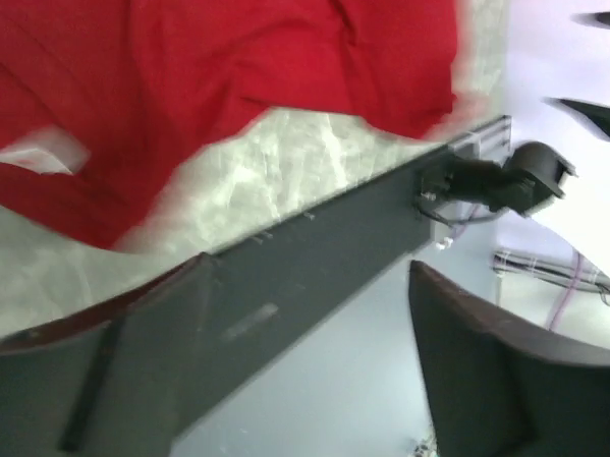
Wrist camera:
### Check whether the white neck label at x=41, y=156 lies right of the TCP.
No

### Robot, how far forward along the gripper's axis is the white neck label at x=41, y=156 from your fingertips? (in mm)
About 69 mm along the axis.

